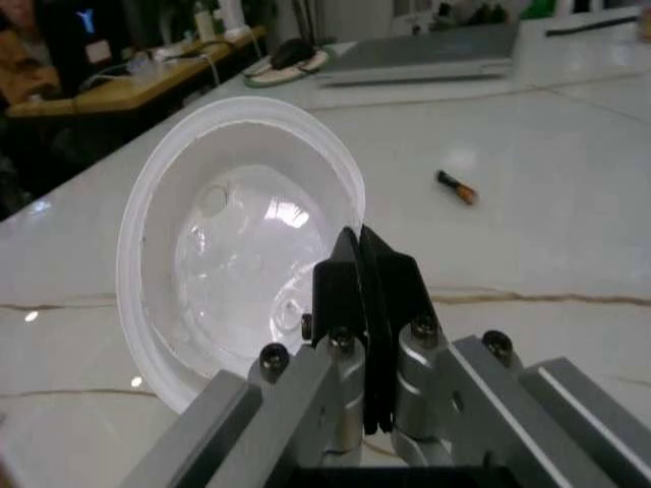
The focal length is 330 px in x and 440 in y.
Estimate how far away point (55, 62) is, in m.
1.244
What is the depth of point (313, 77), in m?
0.633
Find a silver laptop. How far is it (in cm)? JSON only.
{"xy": [464, 51], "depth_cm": 48.1}
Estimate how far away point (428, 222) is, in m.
0.266
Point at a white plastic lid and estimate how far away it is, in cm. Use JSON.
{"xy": [245, 197], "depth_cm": 15.6}
